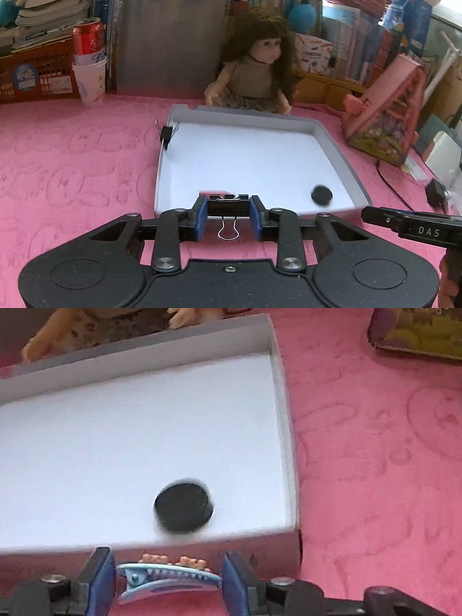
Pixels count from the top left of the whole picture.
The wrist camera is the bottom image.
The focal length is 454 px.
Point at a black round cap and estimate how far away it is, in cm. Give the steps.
Location: (183, 506)
Edge pixels: (154, 513), (212, 501)
Span in the image = √((212 − 154)² + (513 − 501)²) = 59 px
True span ≈ 3.4 cm
Distance from the camera = focal length × true span / span in the image = 454 × 3.4 / 59 = 26.2 cm
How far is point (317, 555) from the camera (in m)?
0.221
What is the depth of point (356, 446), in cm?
27.0
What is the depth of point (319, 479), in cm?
26.0
